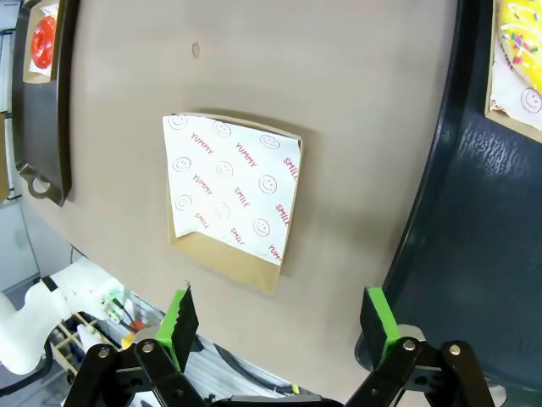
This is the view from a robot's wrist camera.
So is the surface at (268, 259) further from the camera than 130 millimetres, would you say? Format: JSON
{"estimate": true}
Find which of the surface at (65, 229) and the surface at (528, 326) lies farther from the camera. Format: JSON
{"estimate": "surface at (65, 229)"}
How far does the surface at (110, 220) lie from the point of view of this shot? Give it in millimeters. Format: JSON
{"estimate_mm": 408}
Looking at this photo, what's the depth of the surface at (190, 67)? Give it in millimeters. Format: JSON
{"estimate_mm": 266}
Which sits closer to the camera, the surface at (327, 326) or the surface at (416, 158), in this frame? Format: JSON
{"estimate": "surface at (416, 158)"}
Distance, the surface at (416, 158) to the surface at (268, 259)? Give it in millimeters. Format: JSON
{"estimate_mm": 163}
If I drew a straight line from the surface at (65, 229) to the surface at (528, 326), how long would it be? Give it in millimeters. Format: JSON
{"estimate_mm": 711}
